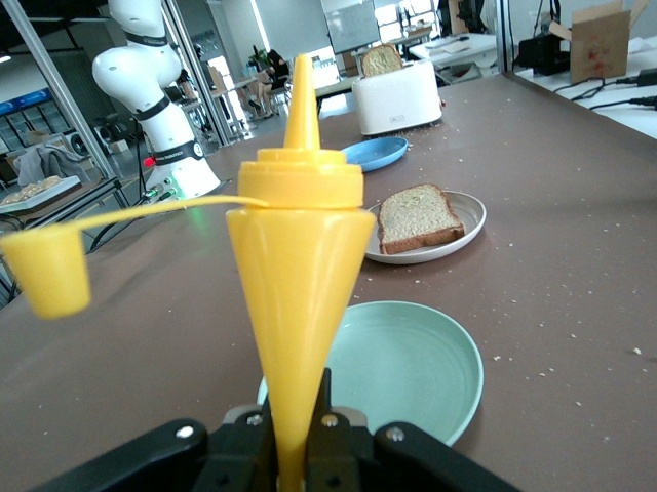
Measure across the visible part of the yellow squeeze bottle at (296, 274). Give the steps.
Actual span ~ 3.4 cm
Edges: (236, 258), (352, 289)
Span in pixels = sqrt((352 - 236)**2 + (289 - 258)**2) = 120 px
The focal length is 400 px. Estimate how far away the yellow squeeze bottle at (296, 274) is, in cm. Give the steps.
Depth = focal length * actual span / span in pixels = 400 * 3.4 / 120 = 11.3 cm
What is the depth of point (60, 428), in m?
0.431
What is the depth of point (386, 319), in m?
0.419
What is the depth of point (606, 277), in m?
0.408
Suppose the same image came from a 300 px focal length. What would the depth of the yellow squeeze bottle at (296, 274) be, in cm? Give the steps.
Depth = focal length * actual span / span in pixels = 300 * 3.4 / 120 = 8.5 cm
